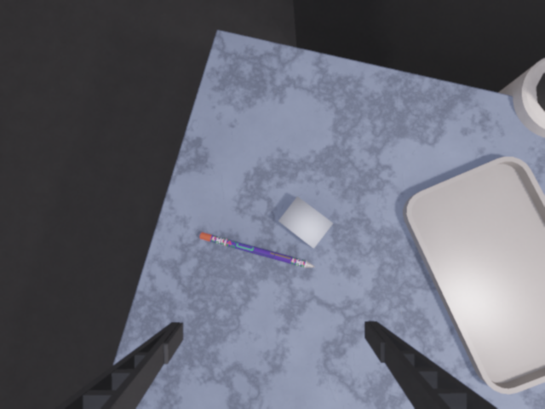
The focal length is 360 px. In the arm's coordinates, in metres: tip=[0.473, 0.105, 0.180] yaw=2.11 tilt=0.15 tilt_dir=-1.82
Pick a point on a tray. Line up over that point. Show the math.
Tray: pixel (489, 266)
Spot straight below the gripper: (298, 268)
Gap right in the image ≈ 0.205 m
Gap up in the image ≈ 0.003 m
Image right, in the arm's axes = (cos(yaw), sin(yaw)) = (cos(2.11), sin(2.11)) = (-0.513, 0.858)
Image up, in the arm's axes = (-sin(yaw), cos(yaw)) = (-0.858, -0.513)
Move = gap right × image right + gap up × image up = 0.205 × (-0.513, 0.858) + 0.003 × (-0.858, -0.513) = (-0.108, 0.174) m
Target = tip + move = (0.473, 0.105) + (-0.108, 0.174) = (0.365, 0.279) m
Distance to move = √((-0.108)² + 0.174²) = 0.205 m
Already lined up (within 0.02 m)? 0.205 ≥ 0.02, so no
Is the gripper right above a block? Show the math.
Block: pixel (306, 221)
Spot straight below the gripper: (298, 268)
Gap right in the image ≈ 0.009 m
Gap up in the image ≈ 0.053 m
Image right, in the arm's axes = (cos(yaw), sin(yaw)) = (cos(2.11), sin(2.11)) = (-0.513, 0.858)
Image up, in the arm's axes = (-sin(yaw), cos(yaw)) = (-0.858, -0.513)
Move = gap right × image right + gap up × image up = 0.009 × (-0.513, 0.858) + 0.053 × (-0.858, -0.513) = (-0.050, -0.019) m
Target = tip + move = (0.473, 0.105) + (-0.050, -0.019) = (0.423, 0.086) m
Distance to move = √((-0.050)² + (-0.019)²) = 0.053 m
Lined up (within 0.02 m)? 0.053 ≥ 0.02, so no
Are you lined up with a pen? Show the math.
Pen: pixel (255, 250)
Spot straight below the gripper: (298, 268)
Gap right in the image ≈ -0.048 m
Gap up in the image ≈ 0.021 m
Image right, in the arm's axes = (cos(yaw), sin(yaw)) = (cos(2.11), sin(2.11)) = (-0.513, 0.858)
Image up, in the arm's axes = (-sin(yaw), cos(yaw)) = (-0.858, -0.513)
Move = gap right × image right + gap up × image up = -0.048 × (-0.513, 0.858) + 0.021 × (-0.858, -0.513) = (0.007, -0.052) m
Target = tip + move = (0.473, 0.105) + (0.007, -0.052) = (0.480, 0.053) m
Distance to move = √(0.007² + (-0.052)²) = 0.052 m
Lined up (within 0.02 m)? 0.052 ≥ 0.02, so no
